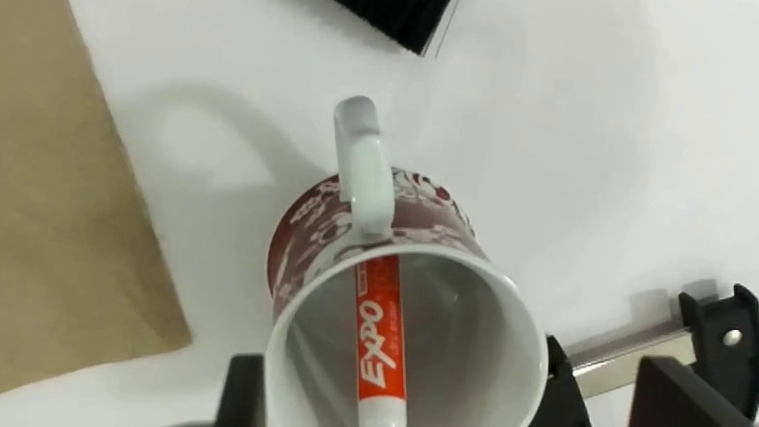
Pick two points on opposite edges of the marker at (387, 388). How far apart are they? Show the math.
Actual span: about 1.6 cm
Edge pixels: (357, 389), (405, 388)
Span in the image = sqrt((405 - 357)^2 + (389 - 388)^2) = 48 px
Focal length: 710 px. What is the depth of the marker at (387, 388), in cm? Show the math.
Depth = focal length * actual span / span in the image = 710 * 1.6 / 48 = 23.7 cm
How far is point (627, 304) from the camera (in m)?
0.32
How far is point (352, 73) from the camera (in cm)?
27.1
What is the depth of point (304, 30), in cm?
26.3
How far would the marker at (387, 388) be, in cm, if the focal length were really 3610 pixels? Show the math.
Depth = focal length * actual span / span in the image = 3610 * 1.6 / 48 = 120.3 cm
